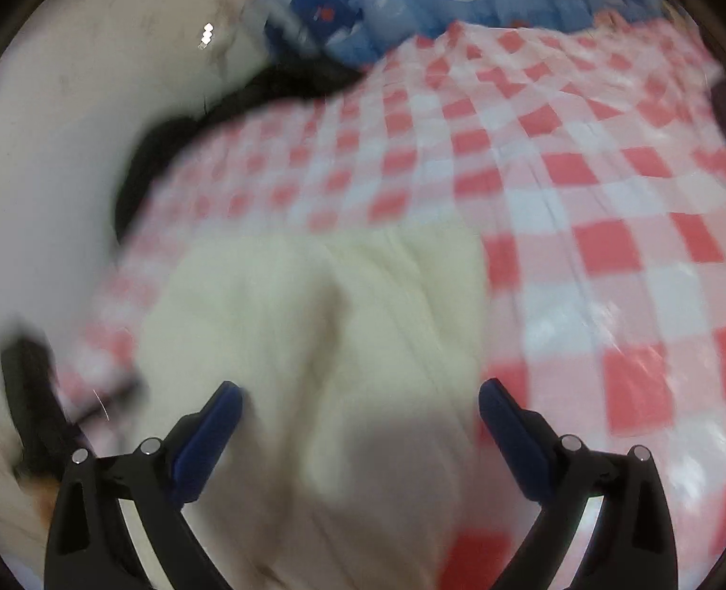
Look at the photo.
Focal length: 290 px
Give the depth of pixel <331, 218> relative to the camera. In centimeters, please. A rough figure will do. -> ~37 cm.
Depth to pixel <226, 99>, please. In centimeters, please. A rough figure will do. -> ~63 cm.
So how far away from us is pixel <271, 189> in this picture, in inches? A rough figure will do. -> ~20 in.
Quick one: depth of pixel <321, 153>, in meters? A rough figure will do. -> ~0.52 m.
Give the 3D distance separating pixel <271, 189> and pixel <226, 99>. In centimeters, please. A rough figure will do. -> ~43 cm.
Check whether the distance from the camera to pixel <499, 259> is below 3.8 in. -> No.
